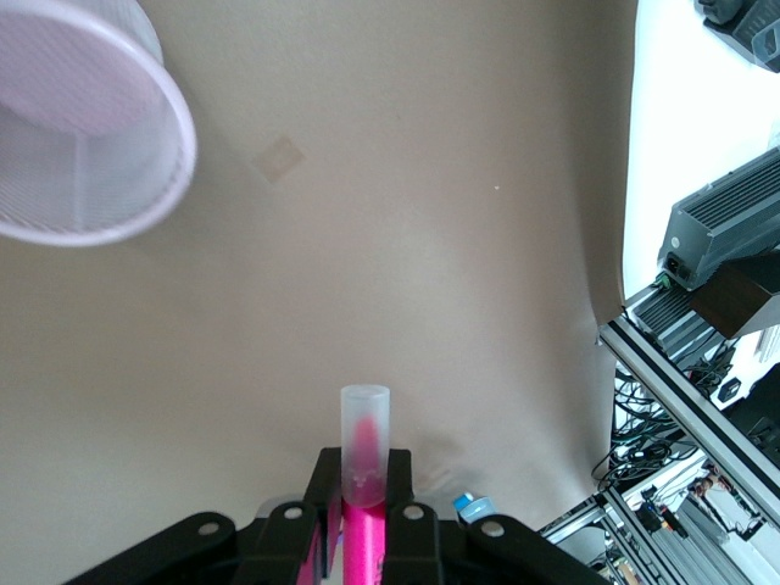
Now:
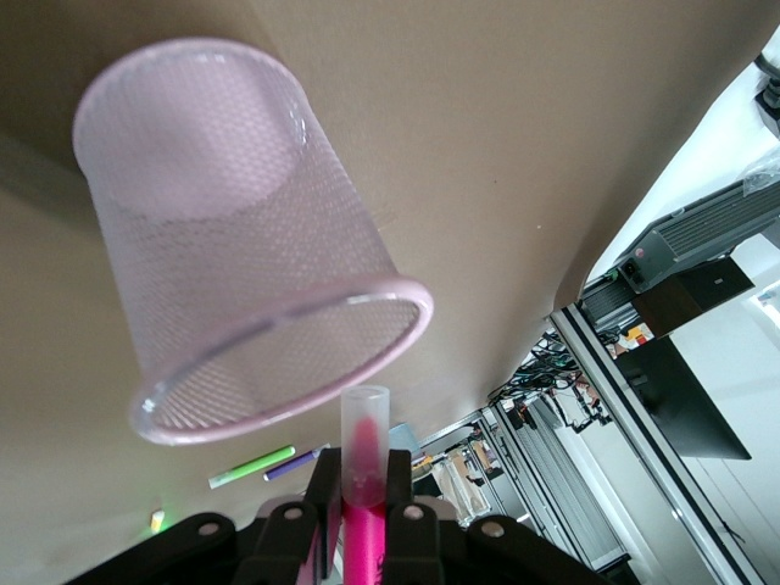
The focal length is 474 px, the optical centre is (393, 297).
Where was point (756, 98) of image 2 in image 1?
[704, 24]
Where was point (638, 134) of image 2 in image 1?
[553, 64]
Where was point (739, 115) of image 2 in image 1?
[695, 47]
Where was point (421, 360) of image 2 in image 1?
[449, 382]
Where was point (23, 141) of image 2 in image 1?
out of view
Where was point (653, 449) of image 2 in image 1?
[755, 474]
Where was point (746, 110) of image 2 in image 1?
[703, 41]
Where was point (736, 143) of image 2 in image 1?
[724, 88]
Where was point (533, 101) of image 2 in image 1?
[386, 17]
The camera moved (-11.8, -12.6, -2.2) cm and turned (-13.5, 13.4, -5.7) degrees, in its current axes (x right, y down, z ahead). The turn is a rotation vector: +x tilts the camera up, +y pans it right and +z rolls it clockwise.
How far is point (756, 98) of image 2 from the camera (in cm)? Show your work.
Same point in image 1: (704, 24)
Lens distortion: small
Without the rotation = (704, 24) rotated by (13.5, -13.4, 5.7) degrees = (630, -69)
Shift in y = -69 - 98 = -167 px
Pixels from centre = -69 - 297 = -366 px
Depth = (focal length · move down - pixels from centre · move ahead) / shift = (474 · (-12.6) - (-366) · (-2.2)) / (-167) = (-5972.4 - 805.2) / (-167) = -6777.6 / (-167) = 40.6 cm
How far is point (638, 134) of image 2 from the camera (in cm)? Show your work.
Same point in image 1: (553, 64)
Lens distortion: small
Without the rotation = (553, 64) rotated by (13.5, -13.4, 5.7) degrees = (481, -61)
Shift in y = -61 - 134 = -195 px
Pixels from centre = -61 - 297 = -358 px
Depth = (focal length · move down - pixels from centre · move ahead) / shift = (474 · (-12.6) - (-358) · (-2.2)) / (-195) = (-5972.4 - 787.6) / (-195) = -6760 / (-195) = 34.7 cm
